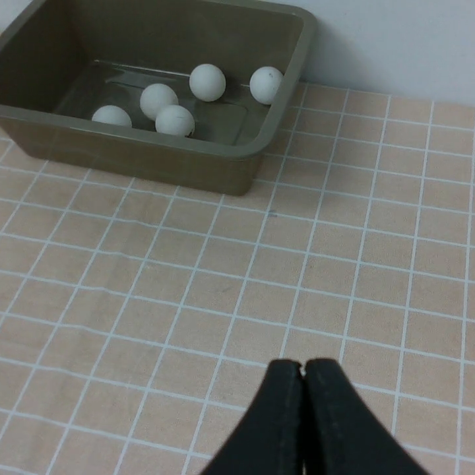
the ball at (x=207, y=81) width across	3.9 cm
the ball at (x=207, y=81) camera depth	64.4 cm
